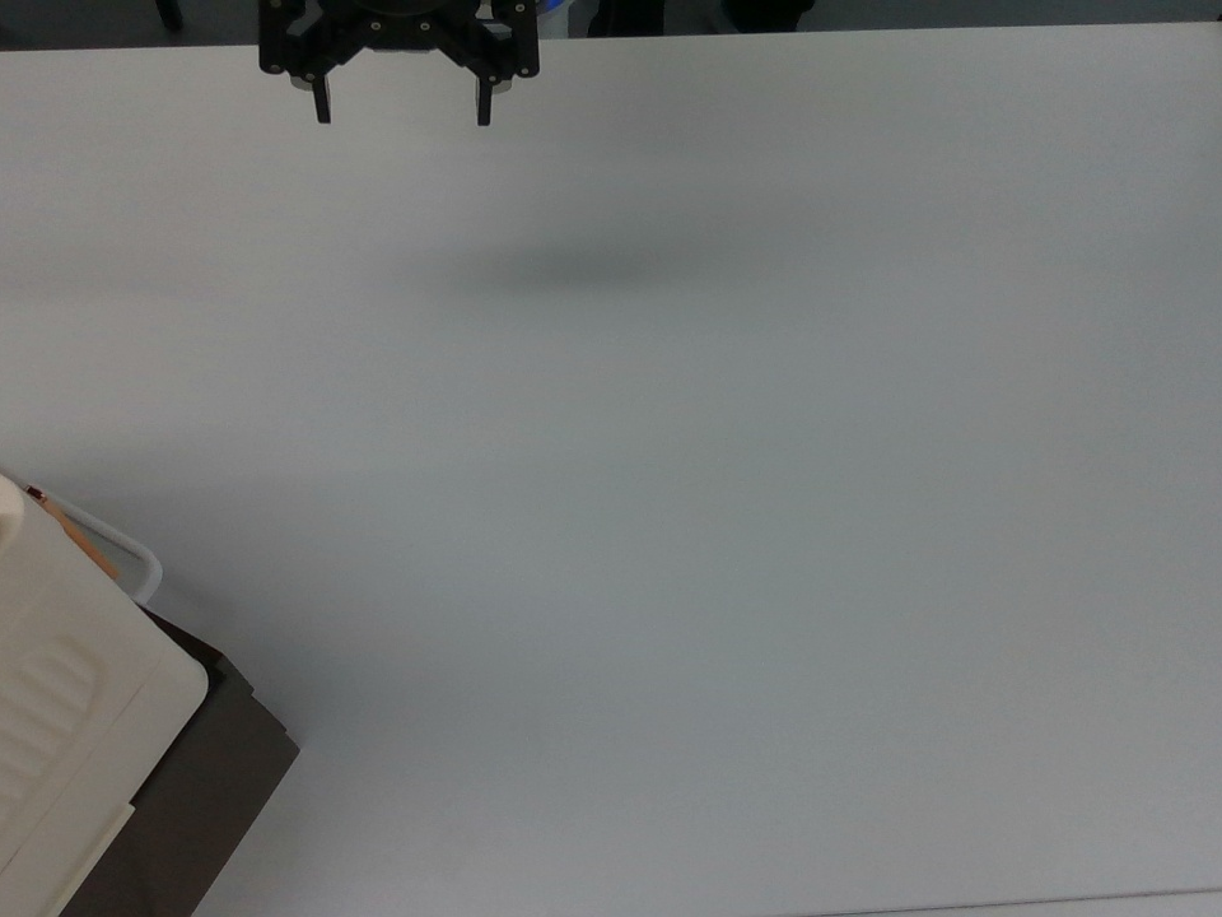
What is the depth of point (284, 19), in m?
0.590
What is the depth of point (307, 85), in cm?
64.6
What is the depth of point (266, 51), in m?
0.611
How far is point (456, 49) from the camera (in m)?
0.612
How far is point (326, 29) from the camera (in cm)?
61.5
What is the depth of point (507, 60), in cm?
63.8
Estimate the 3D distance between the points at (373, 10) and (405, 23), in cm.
4.5
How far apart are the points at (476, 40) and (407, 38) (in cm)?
3.9
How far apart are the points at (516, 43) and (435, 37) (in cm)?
4.6
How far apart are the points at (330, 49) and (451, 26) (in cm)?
6.6
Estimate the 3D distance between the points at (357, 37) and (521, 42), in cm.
8.8
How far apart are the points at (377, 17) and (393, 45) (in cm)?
2.7
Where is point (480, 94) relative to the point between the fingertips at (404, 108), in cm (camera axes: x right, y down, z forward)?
4.8, -0.1, -2.3
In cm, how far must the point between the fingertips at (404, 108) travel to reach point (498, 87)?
6.3
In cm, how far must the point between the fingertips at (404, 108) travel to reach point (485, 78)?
6.4
